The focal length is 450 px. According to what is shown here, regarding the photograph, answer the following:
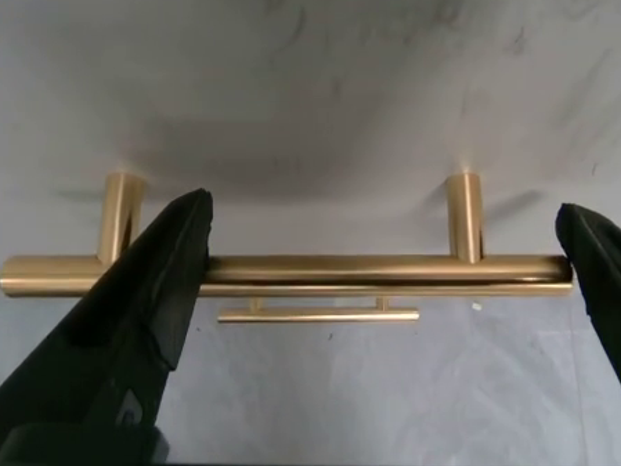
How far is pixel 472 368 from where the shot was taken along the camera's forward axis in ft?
1.768

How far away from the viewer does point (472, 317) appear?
55.0 cm

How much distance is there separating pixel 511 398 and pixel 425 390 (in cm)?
10.6

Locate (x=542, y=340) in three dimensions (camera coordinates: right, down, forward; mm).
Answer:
(290, 135, 541)

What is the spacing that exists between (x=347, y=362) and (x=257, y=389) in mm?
110

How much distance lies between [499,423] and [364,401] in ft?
0.542

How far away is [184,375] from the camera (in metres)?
0.549

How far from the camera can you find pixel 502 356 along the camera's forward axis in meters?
0.540

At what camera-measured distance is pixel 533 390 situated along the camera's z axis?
0.531 meters

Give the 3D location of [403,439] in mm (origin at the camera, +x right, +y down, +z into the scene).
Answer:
(110, 243, 528)

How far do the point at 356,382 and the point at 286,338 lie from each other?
98 millimetres

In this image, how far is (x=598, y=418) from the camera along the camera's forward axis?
1.712ft

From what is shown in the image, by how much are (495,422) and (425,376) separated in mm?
100

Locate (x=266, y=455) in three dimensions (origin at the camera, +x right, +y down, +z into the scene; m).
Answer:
(-0.049, 0.251, 0.521)

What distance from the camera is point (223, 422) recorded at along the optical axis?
0.542 metres

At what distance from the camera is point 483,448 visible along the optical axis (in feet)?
1.713

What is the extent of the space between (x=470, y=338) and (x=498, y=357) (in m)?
0.041

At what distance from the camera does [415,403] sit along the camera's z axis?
1.753ft
